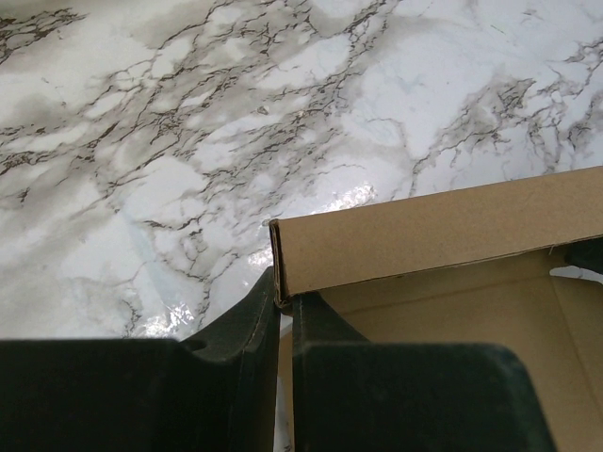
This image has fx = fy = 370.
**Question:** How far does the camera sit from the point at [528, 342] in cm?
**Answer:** 18.3 cm

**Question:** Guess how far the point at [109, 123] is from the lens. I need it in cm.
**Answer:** 20.0 cm

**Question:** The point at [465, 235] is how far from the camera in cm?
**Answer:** 10.6 cm

